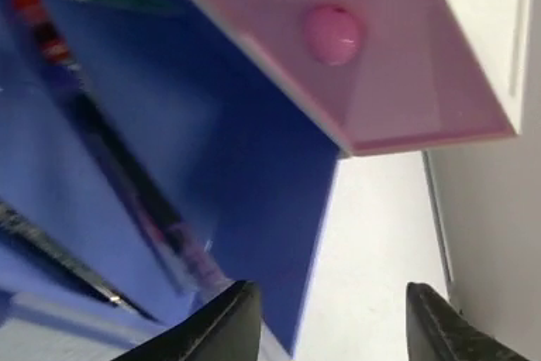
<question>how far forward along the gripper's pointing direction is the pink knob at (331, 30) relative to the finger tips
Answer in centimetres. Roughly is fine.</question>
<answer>roughly 8 centimetres</answer>
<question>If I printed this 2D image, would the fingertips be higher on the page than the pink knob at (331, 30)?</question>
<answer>no</answer>
